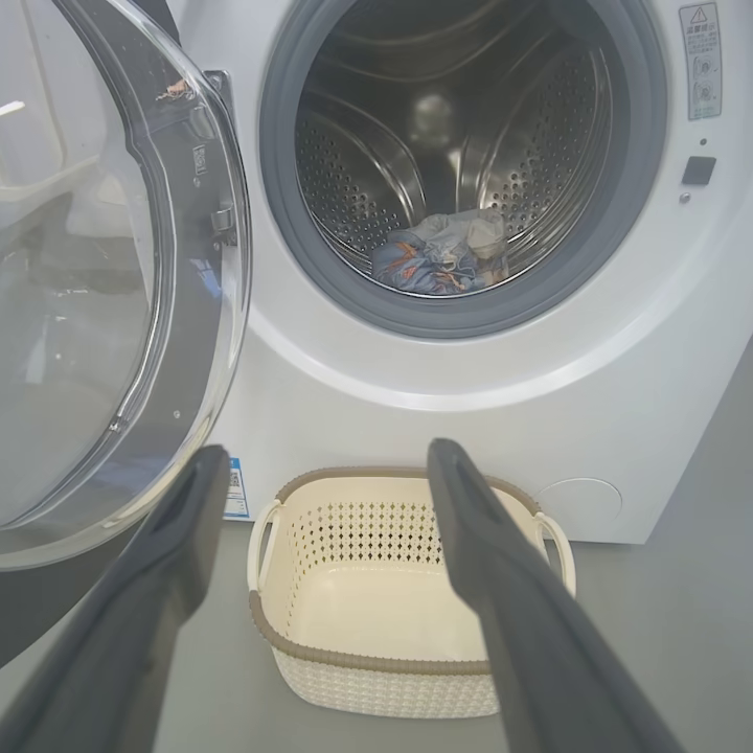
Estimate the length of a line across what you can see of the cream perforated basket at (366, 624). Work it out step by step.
True size ≈ 23.5 cm
Edge pixels: (332, 470), (387, 716)
Apparent size = sqrt((387 - 332)^2 + (716 - 470)^2) = 252 px
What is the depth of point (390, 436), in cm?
55.8
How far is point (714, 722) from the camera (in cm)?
46.3
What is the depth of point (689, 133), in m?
0.388
